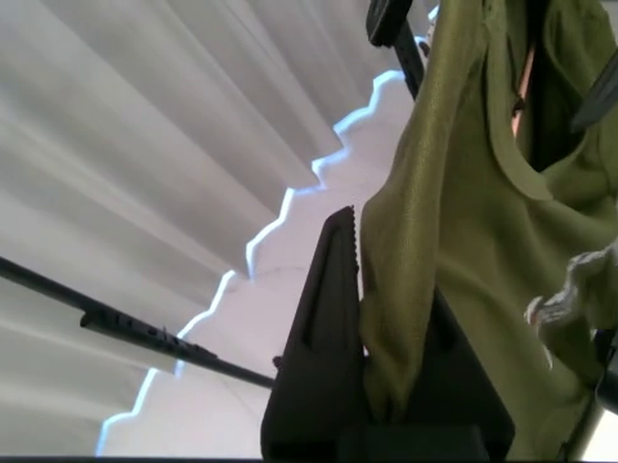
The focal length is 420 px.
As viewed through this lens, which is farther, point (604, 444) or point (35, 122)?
point (35, 122)

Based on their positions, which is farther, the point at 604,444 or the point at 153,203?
the point at 153,203

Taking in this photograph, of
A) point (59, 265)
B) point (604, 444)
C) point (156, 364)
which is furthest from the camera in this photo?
point (156, 364)

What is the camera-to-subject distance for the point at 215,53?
1.18 meters

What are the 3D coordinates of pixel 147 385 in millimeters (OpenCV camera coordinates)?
(-563, 539, 1473)

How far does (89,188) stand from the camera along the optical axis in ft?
3.65

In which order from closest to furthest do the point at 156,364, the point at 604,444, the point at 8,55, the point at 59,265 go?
the point at 604,444 → the point at 8,55 → the point at 59,265 → the point at 156,364

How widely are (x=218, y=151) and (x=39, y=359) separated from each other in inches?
31.19

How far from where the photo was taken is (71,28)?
0.95 m

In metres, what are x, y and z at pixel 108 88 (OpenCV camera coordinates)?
(-0.494, -0.356, 1.047)

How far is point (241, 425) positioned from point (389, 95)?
1285 millimetres

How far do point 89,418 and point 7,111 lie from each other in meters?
1.01

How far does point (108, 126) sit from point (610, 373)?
3.734 feet

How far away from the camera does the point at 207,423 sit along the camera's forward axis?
1.29 meters

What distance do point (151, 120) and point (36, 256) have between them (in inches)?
18.19

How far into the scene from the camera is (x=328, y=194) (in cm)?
152.1

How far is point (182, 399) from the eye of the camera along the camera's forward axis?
4.547 ft

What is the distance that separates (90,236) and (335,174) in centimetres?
83.3

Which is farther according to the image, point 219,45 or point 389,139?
point 389,139

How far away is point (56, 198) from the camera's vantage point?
1071mm

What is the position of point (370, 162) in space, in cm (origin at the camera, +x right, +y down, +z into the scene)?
(22.3, -24.9, 150.8)

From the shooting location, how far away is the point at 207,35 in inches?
45.06

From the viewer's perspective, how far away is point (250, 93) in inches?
51.05
